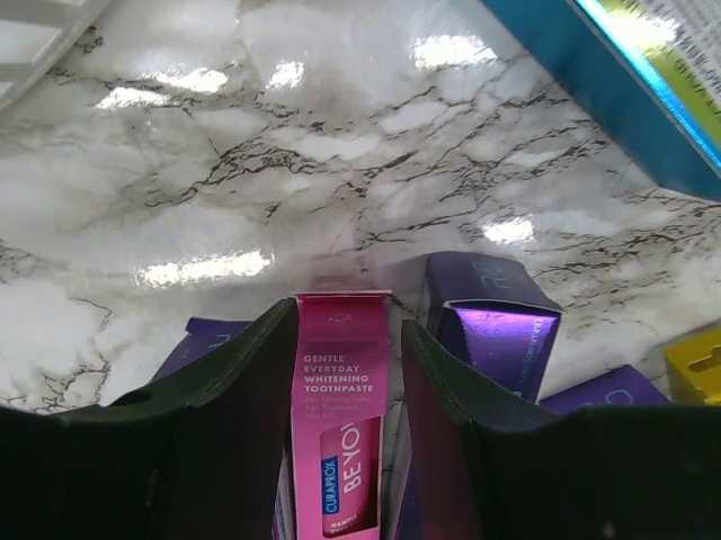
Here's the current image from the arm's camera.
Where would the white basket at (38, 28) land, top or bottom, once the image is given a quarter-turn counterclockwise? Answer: bottom
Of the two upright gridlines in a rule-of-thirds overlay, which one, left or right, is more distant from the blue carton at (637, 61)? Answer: left
